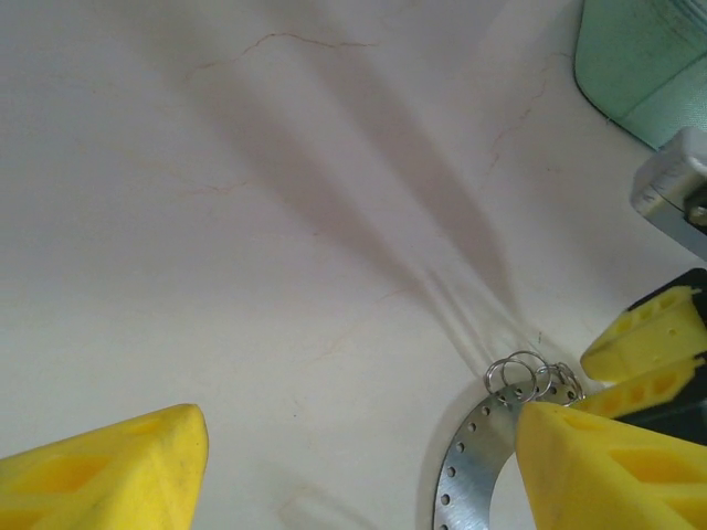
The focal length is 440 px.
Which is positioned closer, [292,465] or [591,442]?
[591,442]

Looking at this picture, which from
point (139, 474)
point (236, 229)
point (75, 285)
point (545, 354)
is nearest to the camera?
point (139, 474)

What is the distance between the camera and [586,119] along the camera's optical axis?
1.118ft

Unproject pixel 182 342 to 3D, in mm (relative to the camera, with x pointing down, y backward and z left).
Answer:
(31, -171, 68)

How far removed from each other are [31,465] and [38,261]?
0.396 feet

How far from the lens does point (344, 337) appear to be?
19.7 centimetres

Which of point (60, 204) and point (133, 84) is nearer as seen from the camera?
point (60, 204)

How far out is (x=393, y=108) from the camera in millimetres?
265

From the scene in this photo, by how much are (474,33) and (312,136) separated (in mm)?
184

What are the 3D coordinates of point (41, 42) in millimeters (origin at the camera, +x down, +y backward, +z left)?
(-101, -197, 143)

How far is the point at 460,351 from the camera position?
0.709ft

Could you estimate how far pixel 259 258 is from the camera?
196 mm

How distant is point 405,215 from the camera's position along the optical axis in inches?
9.30

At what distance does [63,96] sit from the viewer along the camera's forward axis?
19.1cm

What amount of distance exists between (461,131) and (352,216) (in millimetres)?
108

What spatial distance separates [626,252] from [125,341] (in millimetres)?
306

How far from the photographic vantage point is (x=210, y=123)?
21.3cm
